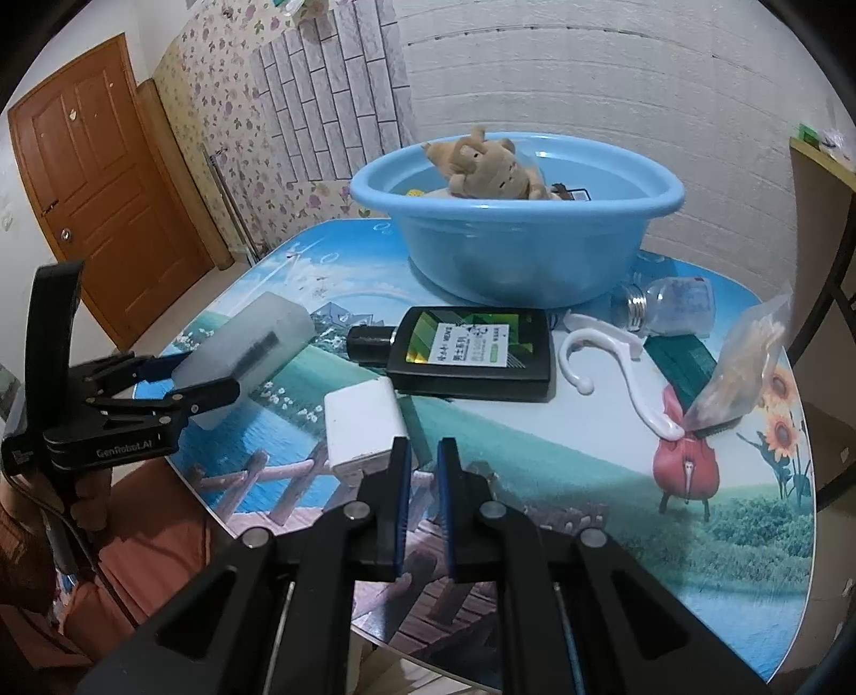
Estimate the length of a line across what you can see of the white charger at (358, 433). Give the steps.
Actual size ≈ 3.8 cm
Edges: (326, 444), (403, 420)
Size in pixels = sqrt((403 - 326)^2 + (444 - 420)^2) = 81 px
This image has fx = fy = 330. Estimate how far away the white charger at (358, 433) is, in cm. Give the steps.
Depth = focal length * actual size / size in pixels = 330 * 3.8 / 81 = 15.5 cm
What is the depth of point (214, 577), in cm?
4.9
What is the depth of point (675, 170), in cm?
43.5
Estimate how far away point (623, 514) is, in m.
0.12
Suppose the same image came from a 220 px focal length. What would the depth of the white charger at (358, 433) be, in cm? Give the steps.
Depth = focal length * actual size / size in pixels = 220 * 3.8 / 81 = 10.3 cm
